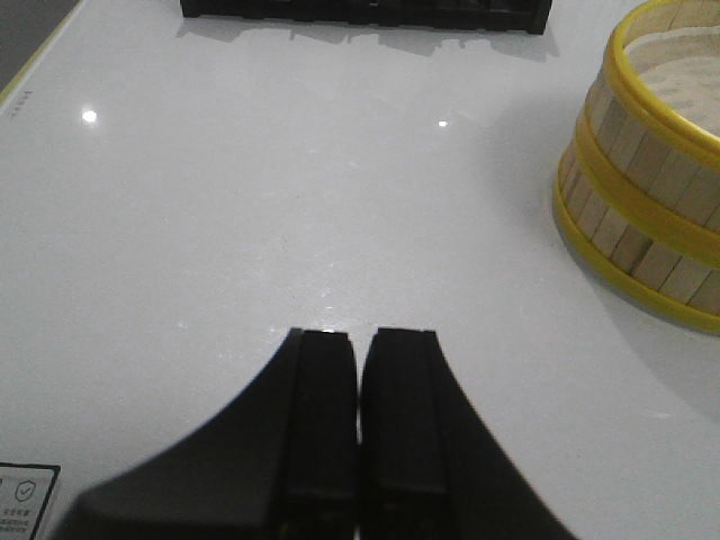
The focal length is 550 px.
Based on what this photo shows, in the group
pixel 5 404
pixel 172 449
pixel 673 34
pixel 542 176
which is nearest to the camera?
pixel 172 449

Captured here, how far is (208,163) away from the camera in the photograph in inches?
18.22

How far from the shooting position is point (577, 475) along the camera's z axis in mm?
301

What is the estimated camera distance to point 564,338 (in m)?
0.36

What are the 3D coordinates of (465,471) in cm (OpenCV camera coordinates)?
(1.4, 3.1, 7.6)

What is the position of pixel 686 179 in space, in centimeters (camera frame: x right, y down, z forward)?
(18.1, -3.6, 30.9)

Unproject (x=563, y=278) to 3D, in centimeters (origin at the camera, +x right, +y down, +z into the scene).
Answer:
(14.3, 2.4, 39.1)

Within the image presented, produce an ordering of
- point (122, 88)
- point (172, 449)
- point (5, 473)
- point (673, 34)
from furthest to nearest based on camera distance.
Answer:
point (122, 88) → point (673, 34) → point (5, 473) → point (172, 449)

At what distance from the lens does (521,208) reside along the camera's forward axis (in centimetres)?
43.7

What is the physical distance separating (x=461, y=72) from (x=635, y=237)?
283 mm

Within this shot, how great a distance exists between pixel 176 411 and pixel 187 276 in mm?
99

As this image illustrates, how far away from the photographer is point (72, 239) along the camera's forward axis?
403mm

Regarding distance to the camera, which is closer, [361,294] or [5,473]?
[5,473]

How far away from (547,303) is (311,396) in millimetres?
317

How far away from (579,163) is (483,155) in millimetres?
102

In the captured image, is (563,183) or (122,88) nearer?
(563,183)

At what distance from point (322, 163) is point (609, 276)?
23.8cm

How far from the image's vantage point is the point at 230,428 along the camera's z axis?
0.259 feet

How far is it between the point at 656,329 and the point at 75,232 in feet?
1.35

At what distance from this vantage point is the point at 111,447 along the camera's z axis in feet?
0.99

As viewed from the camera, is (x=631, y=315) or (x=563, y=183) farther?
(x=563, y=183)

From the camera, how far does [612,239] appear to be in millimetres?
372

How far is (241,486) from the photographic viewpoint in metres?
0.07
